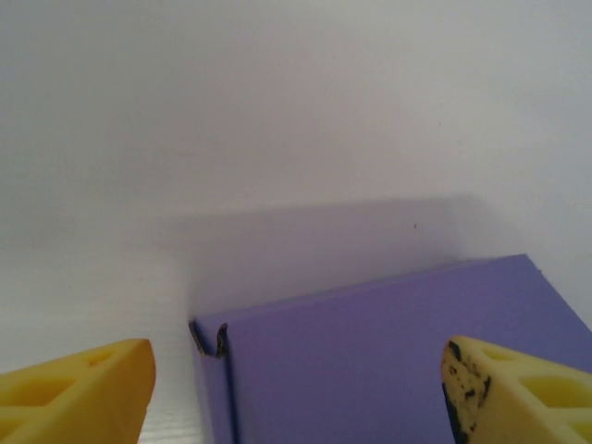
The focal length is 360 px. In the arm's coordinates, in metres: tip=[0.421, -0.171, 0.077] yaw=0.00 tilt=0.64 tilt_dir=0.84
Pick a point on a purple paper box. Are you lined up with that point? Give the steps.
Purple paper box: at (338, 365)
Going straight down, the gripper lands at: (233, 307)
Offset right in the image ≈ 0.032 m
Offset up in the image ≈ -0.019 m
Image right, in the arm's axes = (cos(yaw), sin(yaw)) = (cos(0.00), sin(0.00)) = (1.000, 0.000)
Image up, in the arm's axes = (-sin(yaw), cos(yaw)) = (0.000, 1.000)
Move = offset right × image right + offset up × image up = 0.032 × (1.000, 0.000) + (-0.019) × (0.000, 1.000) = (0.032, -0.019) m
Target = tip + move = (0.421, -0.171) + (0.032, -0.019) = (0.453, -0.190) m
Distance to move = √(0.032² + (-0.019)²) = 0.037 m
Lined up (within 0.02 m)? 0.037 ≥ 0.02, so no
